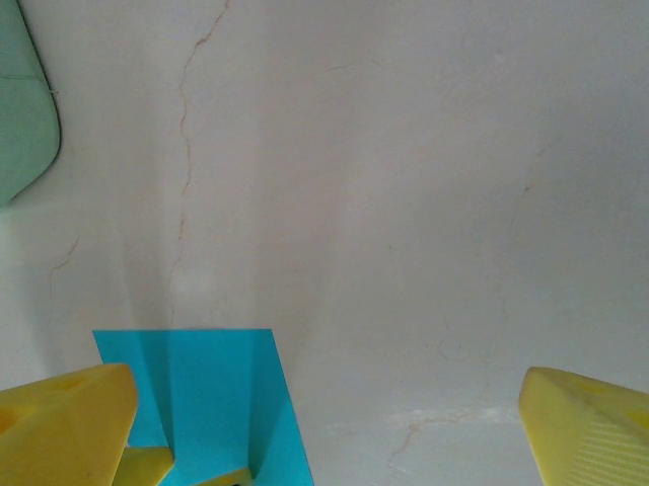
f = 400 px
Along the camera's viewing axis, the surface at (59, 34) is 0.254 m out.
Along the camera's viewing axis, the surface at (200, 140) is 0.211 m out.
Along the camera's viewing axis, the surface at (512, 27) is 0.128 m out.
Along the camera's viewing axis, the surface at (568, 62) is 0.123 m out.
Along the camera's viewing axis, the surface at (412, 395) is 0.179 m out.
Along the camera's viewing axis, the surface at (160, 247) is 0.249 m out.
